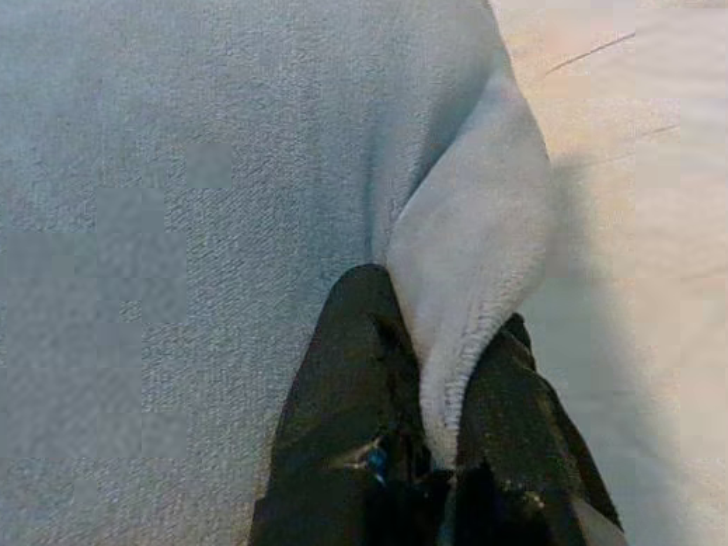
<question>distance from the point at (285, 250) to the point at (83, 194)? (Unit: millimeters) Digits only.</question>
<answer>36</answer>
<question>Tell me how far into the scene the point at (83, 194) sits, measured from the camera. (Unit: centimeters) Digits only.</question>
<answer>9.7</answer>
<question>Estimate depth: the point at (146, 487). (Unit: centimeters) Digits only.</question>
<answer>7.8</answer>
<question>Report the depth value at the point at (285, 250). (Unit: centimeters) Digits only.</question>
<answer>9.9</answer>
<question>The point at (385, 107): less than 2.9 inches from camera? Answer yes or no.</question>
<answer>No</answer>
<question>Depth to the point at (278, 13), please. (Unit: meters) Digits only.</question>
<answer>0.116</answer>
